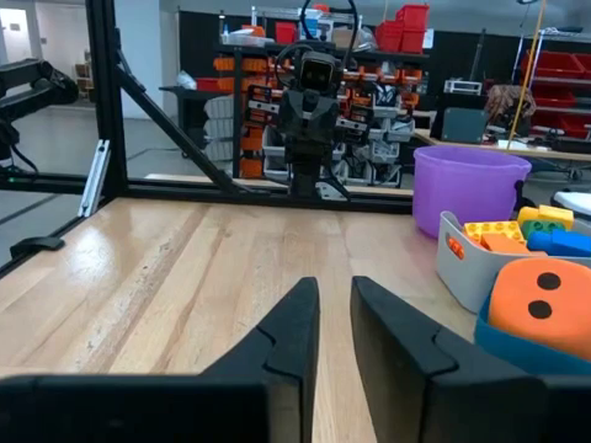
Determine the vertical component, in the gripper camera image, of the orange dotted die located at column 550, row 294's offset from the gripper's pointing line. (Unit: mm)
down: 111
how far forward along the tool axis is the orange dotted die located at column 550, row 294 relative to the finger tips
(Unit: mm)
185
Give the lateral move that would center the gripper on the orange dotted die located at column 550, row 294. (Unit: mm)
right: 198
